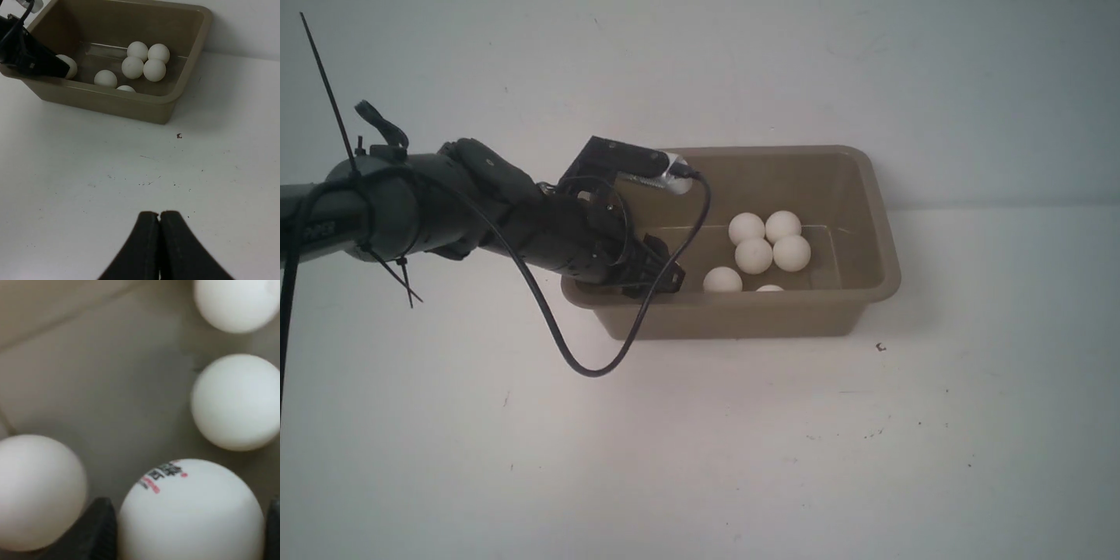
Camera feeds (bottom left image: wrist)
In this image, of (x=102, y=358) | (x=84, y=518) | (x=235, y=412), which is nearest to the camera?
(x=84, y=518)

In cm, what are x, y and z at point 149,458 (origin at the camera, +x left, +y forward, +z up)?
(-0.4, 18.2, -1.6)

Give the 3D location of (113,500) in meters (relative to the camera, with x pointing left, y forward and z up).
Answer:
(0.010, 0.175, -0.032)

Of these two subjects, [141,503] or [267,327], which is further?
[267,327]

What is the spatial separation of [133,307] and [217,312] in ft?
0.136

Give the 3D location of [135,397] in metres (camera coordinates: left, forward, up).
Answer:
(0.002, 0.190, 0.010)

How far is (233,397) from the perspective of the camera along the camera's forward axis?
0.160 metres

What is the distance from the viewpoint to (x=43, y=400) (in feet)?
0.605

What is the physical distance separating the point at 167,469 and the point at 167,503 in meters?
0.012

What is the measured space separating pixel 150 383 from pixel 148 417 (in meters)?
0.016

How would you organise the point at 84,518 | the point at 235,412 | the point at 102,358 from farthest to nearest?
the point at 102,358 → the point at 235,412 → the point at 84,518

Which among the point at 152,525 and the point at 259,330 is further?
the point at 259,330

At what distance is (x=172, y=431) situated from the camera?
0.616ft

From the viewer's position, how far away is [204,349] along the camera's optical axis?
0.203 metres

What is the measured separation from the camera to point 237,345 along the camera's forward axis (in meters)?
0.206

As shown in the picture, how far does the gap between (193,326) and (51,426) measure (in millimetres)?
80

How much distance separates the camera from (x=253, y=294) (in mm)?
180

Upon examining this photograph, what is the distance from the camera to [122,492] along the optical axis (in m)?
0.177

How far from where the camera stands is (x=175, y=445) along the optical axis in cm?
18.6

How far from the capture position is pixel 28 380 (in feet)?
0.612

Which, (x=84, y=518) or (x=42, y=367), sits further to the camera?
(x=42, y=367)
